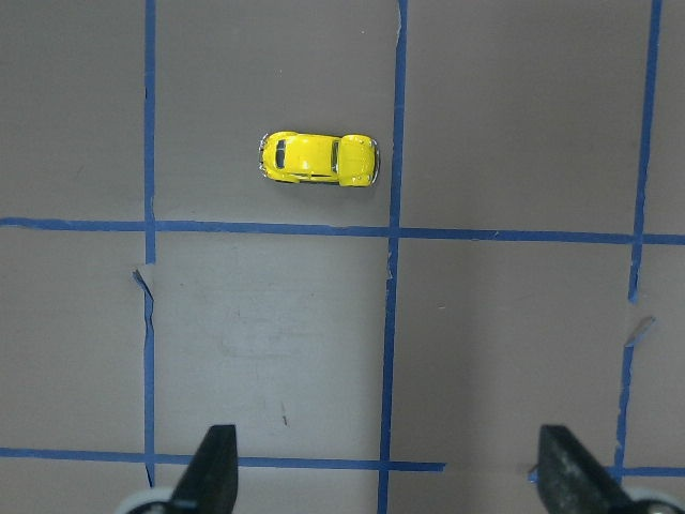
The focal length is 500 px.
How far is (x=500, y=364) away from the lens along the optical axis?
50.0cm

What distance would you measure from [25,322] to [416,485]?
0.43 metres

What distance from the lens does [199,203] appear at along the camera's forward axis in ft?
1.60

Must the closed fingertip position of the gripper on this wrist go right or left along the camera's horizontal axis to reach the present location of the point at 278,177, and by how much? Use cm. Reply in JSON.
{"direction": "left", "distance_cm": 7.6}

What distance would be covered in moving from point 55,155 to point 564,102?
498mm

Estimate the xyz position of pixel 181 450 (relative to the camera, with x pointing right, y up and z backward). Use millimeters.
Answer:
(-170, -199, -508)

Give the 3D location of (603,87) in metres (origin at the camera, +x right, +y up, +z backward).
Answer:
(0.247, 0.163, -0.476)

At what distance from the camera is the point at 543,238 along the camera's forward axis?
48.9 centimetres

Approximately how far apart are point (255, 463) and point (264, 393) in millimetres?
74

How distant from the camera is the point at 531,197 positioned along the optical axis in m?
0.49

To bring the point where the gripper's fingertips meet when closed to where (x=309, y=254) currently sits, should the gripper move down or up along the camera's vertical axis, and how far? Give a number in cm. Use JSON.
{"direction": "up", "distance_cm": 6.0}

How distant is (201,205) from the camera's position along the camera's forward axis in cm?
48.7

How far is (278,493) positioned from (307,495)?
0.03 meters

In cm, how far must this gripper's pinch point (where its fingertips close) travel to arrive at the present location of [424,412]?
36.5

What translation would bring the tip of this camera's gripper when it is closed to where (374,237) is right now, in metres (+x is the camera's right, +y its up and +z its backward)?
(0.015, 0.077, -0.330)

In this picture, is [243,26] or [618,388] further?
[618,388]

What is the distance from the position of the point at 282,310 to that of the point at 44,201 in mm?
256

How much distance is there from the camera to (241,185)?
0.49 m

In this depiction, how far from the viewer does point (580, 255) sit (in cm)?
49.1

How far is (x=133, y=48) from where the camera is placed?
1.553 feet

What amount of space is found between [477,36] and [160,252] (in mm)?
373

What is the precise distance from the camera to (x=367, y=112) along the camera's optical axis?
48.0cm

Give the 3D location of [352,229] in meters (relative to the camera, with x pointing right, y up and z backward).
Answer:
(0.005, 0.026, -0.490)

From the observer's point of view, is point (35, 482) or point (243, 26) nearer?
point (243, 26)
